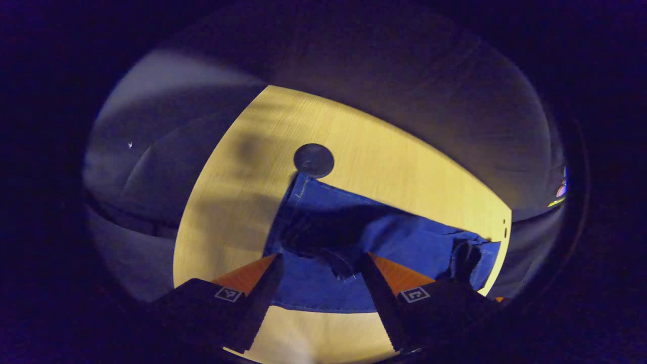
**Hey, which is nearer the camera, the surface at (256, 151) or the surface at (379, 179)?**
the surface at (256, 151)

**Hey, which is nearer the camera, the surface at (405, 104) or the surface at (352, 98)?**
the surface at (405, 104)

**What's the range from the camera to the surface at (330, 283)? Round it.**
17 cm

